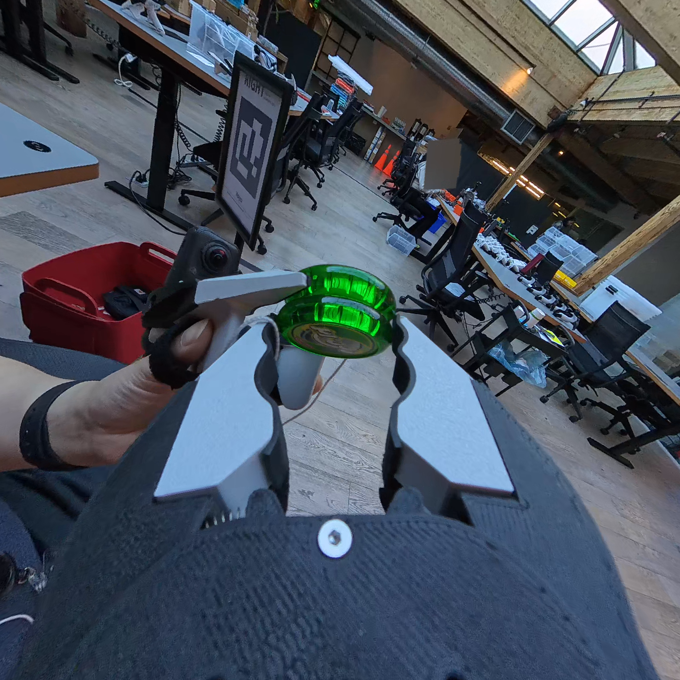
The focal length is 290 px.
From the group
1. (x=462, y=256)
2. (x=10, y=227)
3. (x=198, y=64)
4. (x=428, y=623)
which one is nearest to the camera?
(x=428, y=623)

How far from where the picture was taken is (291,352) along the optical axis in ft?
0.63

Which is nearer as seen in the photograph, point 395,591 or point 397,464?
point 395,591

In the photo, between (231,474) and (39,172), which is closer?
(231,474)

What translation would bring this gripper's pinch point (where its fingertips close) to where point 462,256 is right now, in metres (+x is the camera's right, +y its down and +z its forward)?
(0.841, -0.557, 1.804)

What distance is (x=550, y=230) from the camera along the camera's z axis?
4.75 m

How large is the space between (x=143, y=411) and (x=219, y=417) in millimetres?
125

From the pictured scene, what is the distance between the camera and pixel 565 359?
2.85 meters

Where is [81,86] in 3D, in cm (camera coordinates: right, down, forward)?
(-224.6, -220.0, 248.0)

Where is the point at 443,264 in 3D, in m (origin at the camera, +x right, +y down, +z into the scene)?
(0.821, -0.601, 2.268)

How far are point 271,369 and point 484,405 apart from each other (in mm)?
70

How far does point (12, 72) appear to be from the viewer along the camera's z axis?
208.8cm

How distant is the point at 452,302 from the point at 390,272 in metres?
1.21

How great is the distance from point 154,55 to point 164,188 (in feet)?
1.94

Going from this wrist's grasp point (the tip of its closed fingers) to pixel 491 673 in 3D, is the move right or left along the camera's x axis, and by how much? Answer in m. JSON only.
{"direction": "right", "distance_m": 0.021}

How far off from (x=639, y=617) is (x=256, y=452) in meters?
2.56

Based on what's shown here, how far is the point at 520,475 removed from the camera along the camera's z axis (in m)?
0.06

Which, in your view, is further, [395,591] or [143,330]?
[143,330]

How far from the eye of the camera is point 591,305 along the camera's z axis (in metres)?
3.45

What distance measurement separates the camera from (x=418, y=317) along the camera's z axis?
267.2 centimetres

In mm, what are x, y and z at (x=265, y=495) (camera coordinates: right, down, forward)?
(-16, 33, 61)

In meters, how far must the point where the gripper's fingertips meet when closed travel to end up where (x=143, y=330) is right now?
1.12

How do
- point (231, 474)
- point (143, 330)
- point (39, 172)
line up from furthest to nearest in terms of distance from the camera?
point (143, 330) → point (39, 172) → point (231, 474)

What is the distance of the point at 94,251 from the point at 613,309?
3668 mm

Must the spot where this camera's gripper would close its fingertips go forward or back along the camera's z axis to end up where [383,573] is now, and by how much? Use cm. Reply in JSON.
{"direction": "back", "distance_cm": 10.7}

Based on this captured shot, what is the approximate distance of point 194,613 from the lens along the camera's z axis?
0.138 feet

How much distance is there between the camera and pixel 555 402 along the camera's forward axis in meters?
2.96
